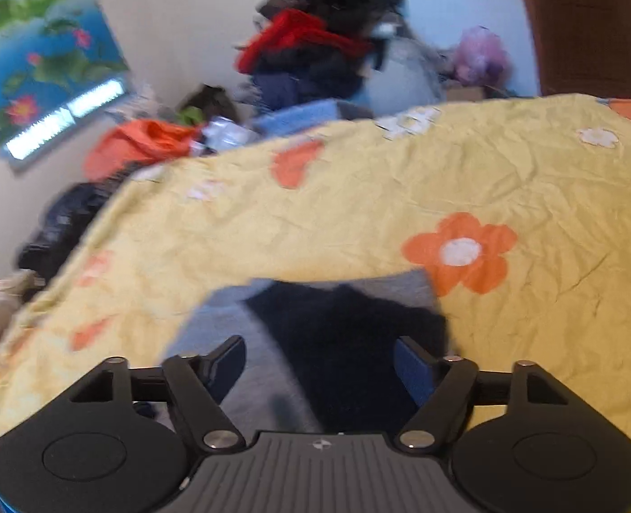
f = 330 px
sensor-to-spot at (509, 135) distance	0.36 m
sensor-to-spot at (322, 10) distance	1.40 m
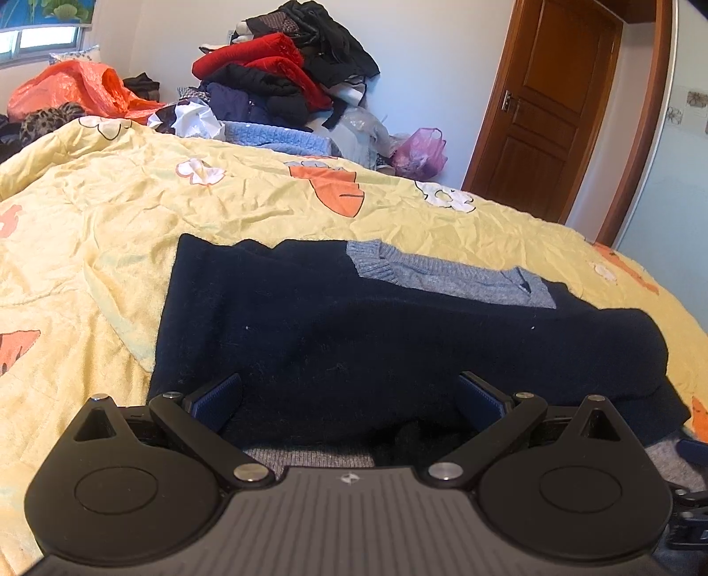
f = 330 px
sensor-to-spot at (84, 214) distance	0.23 m
sensor-to-spot at (148, 421) distance	0.08 m
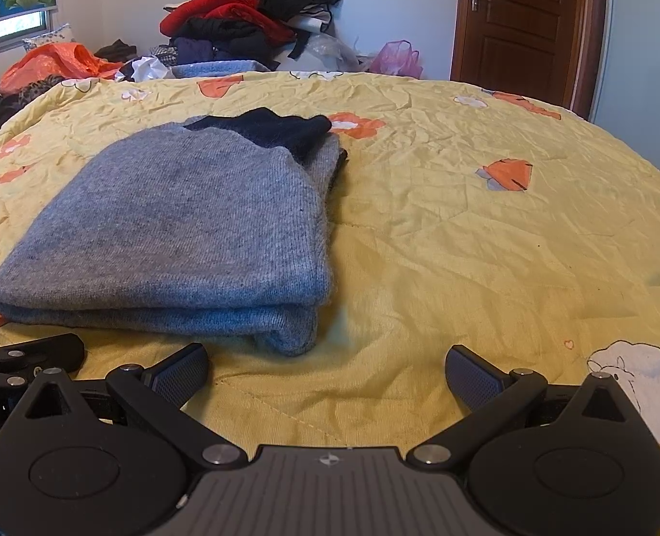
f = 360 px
sensor-to-spot at (213, 270) distance	0.15 m
sensor-to-spot at (57, 134) distance	0.43 m
